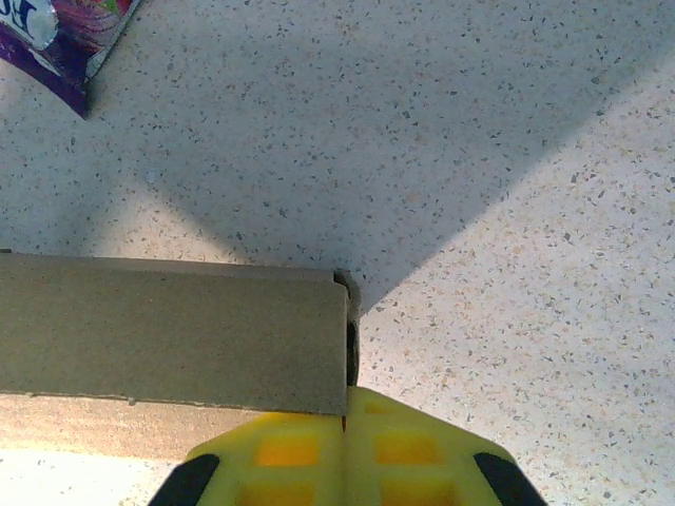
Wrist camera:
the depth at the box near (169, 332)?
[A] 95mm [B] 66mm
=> [A]
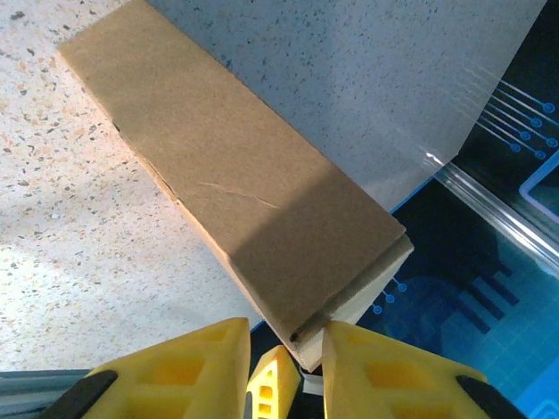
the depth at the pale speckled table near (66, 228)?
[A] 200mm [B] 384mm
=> [A]
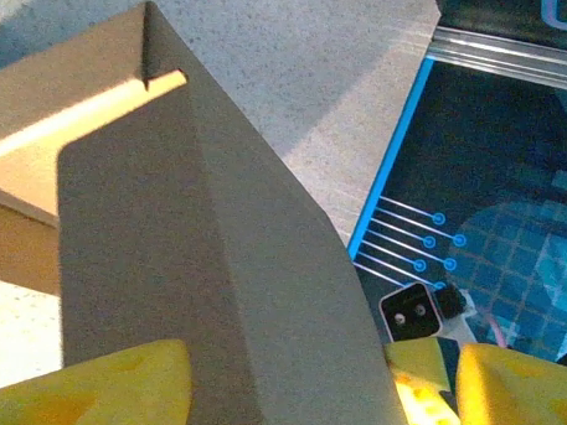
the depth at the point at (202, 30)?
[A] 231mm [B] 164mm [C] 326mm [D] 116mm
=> [C]
